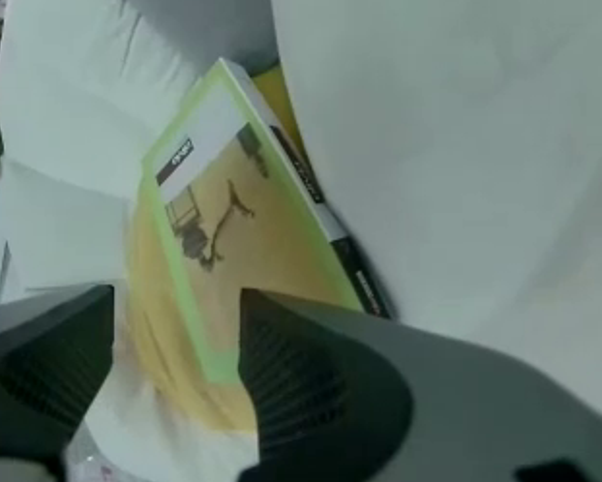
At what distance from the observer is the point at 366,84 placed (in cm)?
14.2

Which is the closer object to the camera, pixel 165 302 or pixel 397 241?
pixel 397 241

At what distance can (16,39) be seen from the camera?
0.23 m

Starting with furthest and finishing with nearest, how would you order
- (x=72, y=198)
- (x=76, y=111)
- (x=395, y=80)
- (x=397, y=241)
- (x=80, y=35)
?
1. (x=72, y=198)
2. (x=76, y=111)
3. (x=80, y=35)
4. (x=397, y=241)
5. (x=395, y=80)

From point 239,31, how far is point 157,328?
354 mm

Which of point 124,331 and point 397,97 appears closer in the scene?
point 397,97

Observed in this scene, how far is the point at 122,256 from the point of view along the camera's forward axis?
0.42 metres

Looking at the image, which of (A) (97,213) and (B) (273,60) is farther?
(A) (97,213)

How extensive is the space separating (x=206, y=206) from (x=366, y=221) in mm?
131

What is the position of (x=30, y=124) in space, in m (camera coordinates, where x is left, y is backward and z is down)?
(0.440, -0.315, -0.172)

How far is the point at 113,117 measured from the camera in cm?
32.0

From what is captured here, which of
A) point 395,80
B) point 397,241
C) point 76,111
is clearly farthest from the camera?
point 76,111

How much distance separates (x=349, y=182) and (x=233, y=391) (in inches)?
8.93

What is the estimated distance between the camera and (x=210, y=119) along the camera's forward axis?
0.23 meters

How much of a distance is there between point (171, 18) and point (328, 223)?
25.9 cm

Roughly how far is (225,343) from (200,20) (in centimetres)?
30.0

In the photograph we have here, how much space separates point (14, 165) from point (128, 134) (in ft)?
0.96

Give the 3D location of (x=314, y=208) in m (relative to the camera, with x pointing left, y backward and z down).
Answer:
(-0.009, -0.196, -0.021)

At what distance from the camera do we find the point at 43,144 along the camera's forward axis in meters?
0.34

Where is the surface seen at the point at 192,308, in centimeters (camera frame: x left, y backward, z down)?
(9.3, -26.1, 6.5)

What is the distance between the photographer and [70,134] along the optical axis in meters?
0.33

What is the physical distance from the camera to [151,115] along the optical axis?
1.074ft

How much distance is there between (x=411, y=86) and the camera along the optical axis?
12.8cm
